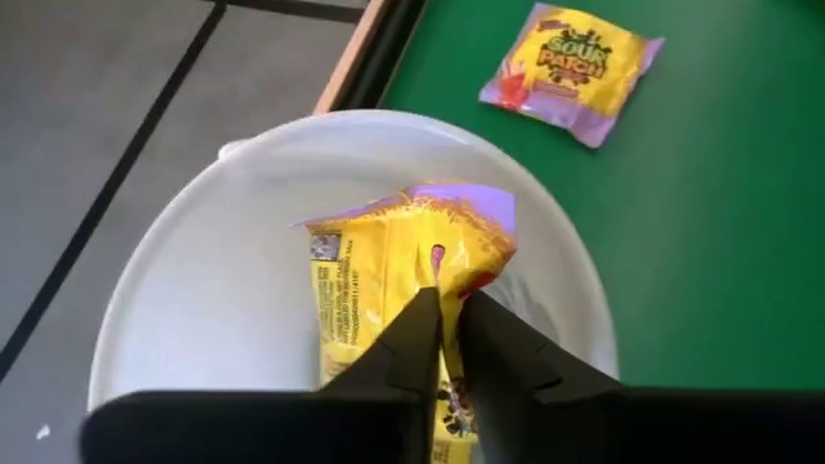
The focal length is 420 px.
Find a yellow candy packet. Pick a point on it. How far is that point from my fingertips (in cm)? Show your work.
Where the fingertips would meet: at (454, 309), depth ≈ 11.0 cm
Yellow candy packet: at (576, 62), depth ≈ 24.2 cm
Forward = object depth − fingertip depth = 24.2 − 11.0 = 13.2 cm
Right of the fingertips ≈ 8.4 cm
Down from the fingertips ≈ -12.0 cm
Distance = √(forward² + right² + down²) = √(13.2² + 8.4² + (-12.0)²) = 19.7 cm
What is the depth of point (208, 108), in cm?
150.8
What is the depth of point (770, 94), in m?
0.226
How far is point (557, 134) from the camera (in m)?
0.244
